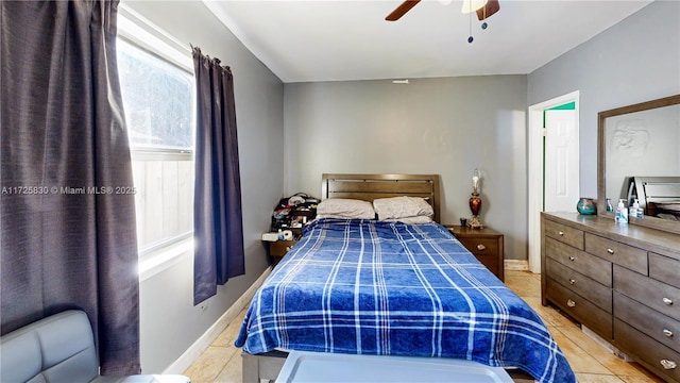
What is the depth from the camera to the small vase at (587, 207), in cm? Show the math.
Edge pixels: (576, 206), (596, 206)
Real span across the line of sight ≈ 18.0 cm
Span in pixels = 596 - 576 = 20 px
Focal length ≈ 290 px
Depth = focal length * real span / span in pixels = 290 * 18.0 / 20 = 261.0 cm
